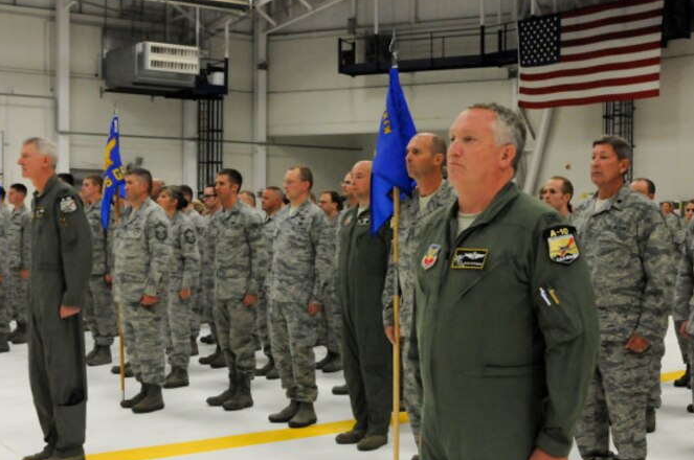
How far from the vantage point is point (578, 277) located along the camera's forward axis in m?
2.33

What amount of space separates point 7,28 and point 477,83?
9.47 metres

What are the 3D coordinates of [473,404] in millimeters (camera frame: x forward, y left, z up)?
(2340, -319, -438)

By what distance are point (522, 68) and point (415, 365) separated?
1485 centimetres

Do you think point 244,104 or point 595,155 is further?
point 244,104

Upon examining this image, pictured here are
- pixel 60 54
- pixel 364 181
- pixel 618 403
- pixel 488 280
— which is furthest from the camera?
pixel 60 54

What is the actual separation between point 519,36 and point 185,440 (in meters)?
12.9

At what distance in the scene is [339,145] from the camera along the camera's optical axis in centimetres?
2288

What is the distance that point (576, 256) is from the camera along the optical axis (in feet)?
7.63

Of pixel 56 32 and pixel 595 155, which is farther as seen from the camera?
pixel 56 32

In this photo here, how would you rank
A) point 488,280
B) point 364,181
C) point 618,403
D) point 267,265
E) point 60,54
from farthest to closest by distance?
1. point 60,54
2. point 267,265
3. point 364,181
4. point 618,403
5. point 488,280

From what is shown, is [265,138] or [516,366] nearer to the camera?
[516,366]

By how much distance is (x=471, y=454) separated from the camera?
7.63 feet

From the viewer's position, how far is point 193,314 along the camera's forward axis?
9.27m

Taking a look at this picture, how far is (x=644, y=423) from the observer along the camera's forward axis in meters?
4.23

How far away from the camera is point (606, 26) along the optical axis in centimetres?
1617

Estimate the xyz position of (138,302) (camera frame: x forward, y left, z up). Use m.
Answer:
(6.78, 1.50, -0.53)

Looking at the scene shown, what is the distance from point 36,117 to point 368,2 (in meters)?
7.34

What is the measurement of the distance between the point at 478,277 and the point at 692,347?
3241 mm

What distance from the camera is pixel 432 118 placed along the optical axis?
1959 cm

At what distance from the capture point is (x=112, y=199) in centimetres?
874

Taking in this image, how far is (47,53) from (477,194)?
60.8ft

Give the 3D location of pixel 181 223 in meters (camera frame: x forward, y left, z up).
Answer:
(7.90, 1.39, 0.06)
